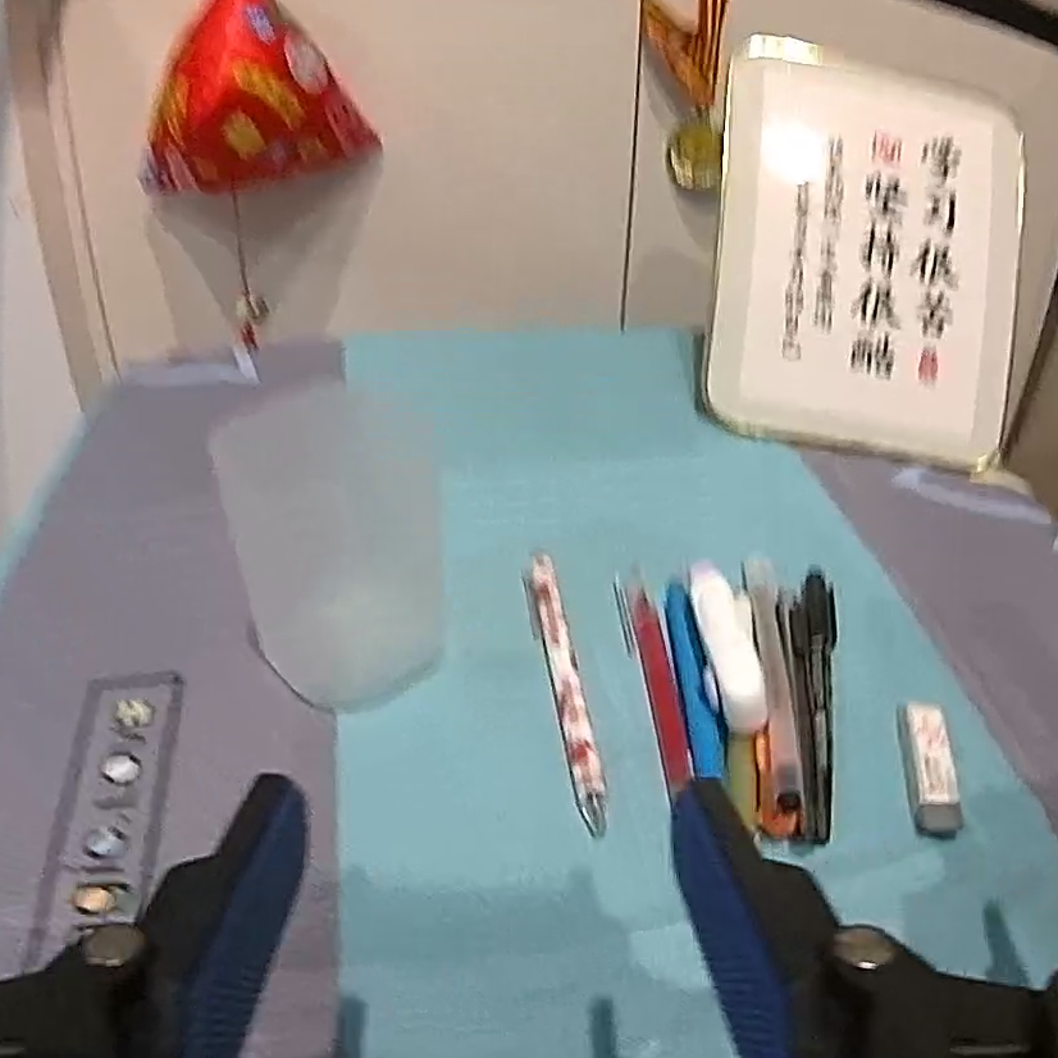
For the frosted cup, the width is 6.7 centimetres.
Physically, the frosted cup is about 11.4 centimetres in length.
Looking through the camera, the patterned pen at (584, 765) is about 25.7 centimetres away.
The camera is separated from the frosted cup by 25.2 centimetres.
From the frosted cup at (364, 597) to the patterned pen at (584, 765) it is 9.1 centimetres.
